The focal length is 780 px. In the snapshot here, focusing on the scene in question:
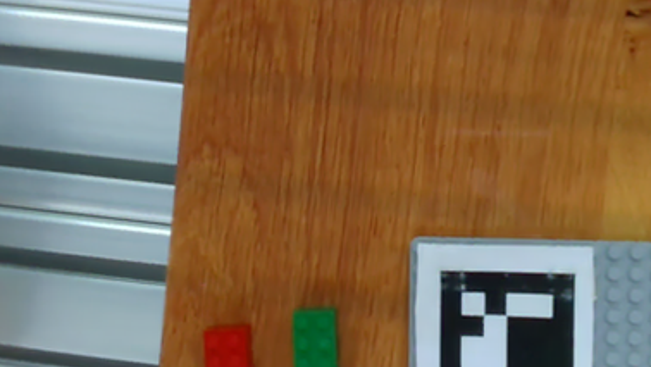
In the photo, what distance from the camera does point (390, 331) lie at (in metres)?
0.299

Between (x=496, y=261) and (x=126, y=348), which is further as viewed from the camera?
(x=126, y=348)

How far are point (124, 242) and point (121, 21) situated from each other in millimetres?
86

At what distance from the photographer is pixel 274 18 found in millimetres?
299

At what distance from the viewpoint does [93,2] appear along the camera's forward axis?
0.311 m

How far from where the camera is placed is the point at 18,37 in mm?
317

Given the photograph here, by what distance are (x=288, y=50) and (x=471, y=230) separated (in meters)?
0.098

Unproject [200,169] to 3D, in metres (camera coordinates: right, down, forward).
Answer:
(-0.048, -0.005, 0.307)

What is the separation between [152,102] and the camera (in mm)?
310

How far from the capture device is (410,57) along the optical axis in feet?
0.958

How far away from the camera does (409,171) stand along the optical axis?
0.294 meters

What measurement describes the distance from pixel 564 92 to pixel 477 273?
7.5 cm

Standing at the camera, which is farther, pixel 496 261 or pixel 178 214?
pixel 178 214

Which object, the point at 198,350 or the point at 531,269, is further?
the point at 198,350

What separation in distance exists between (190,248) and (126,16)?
0.093m

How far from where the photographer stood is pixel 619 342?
284mm

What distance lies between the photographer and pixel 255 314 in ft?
1.007

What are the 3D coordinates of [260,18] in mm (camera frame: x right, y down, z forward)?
(-24, -63, 300)

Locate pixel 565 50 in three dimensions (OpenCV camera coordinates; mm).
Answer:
(89, -49, 283)

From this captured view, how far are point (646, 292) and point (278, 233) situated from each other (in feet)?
0.462

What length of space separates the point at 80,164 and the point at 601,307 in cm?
20.9
